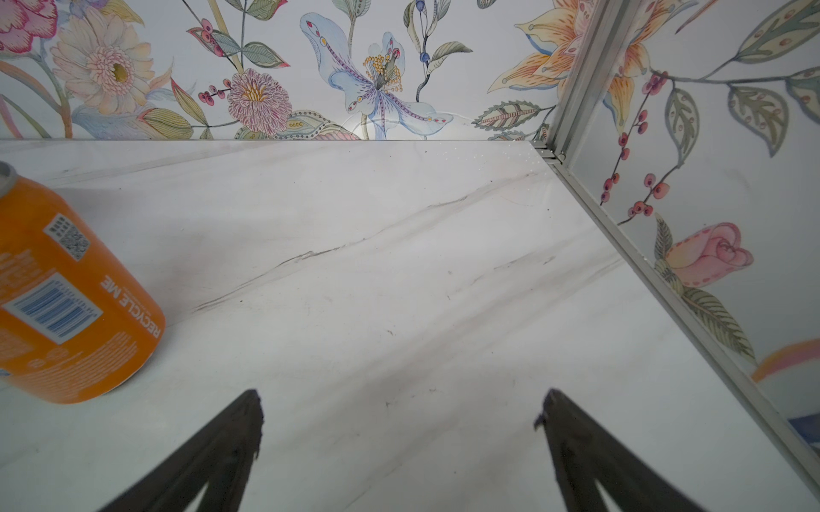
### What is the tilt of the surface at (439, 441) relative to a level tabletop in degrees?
around 0°

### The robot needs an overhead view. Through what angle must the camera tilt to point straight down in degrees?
around 45°

